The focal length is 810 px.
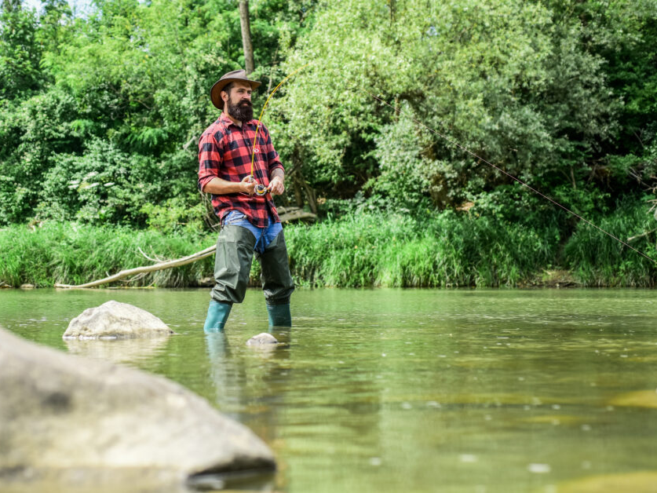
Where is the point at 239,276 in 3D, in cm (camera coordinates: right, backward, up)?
(-71, -643, -24)

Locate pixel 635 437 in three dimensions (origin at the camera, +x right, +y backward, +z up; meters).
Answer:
(1.00, -2.62, -0.62)

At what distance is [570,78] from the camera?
19.9 metres

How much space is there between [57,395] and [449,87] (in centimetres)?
1635

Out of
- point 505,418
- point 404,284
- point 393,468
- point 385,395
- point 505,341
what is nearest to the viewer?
point 393,468

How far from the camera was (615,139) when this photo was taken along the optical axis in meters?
22.8

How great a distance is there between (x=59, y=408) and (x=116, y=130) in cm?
2814

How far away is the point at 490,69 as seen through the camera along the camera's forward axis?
17903 millimetres

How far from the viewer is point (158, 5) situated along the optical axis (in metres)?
27.6

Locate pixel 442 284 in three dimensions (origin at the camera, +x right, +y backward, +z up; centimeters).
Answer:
(246, -1754, -82)

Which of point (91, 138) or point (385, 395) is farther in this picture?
point (91, 138)

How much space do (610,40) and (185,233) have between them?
12.5 metres

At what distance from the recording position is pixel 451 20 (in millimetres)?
17510

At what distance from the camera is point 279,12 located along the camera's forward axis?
27668 millimetres

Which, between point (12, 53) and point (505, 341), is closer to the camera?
point (505, 341)

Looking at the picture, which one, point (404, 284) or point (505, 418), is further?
point (404, 284)

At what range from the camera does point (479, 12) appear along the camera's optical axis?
57.7ft

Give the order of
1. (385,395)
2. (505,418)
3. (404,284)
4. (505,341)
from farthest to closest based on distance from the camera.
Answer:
(404,284) > (505,341) > (385,395) > (505,418)

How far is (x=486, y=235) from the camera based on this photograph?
60.3 feet

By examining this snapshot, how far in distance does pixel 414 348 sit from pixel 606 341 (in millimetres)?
1386

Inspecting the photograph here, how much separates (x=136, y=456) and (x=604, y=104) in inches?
791

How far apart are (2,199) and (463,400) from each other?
28.3 meters

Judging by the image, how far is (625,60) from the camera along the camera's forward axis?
906 inches
